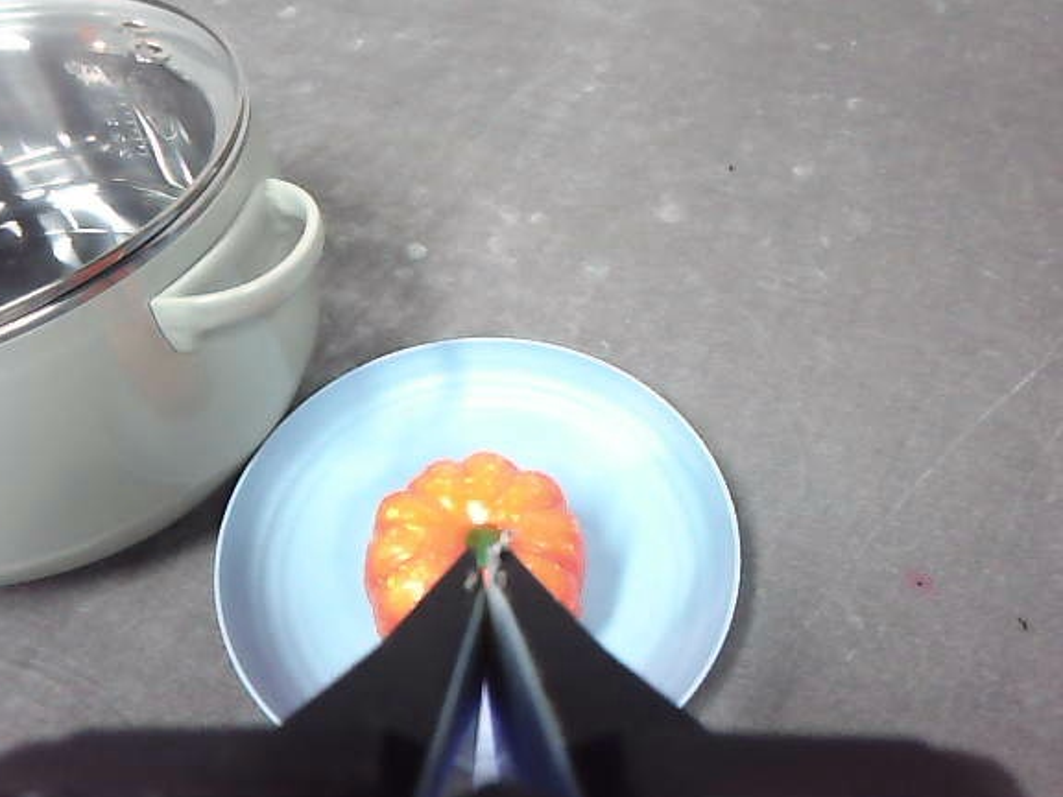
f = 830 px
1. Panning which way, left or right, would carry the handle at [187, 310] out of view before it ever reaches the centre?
right
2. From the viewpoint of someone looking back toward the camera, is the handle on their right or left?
right
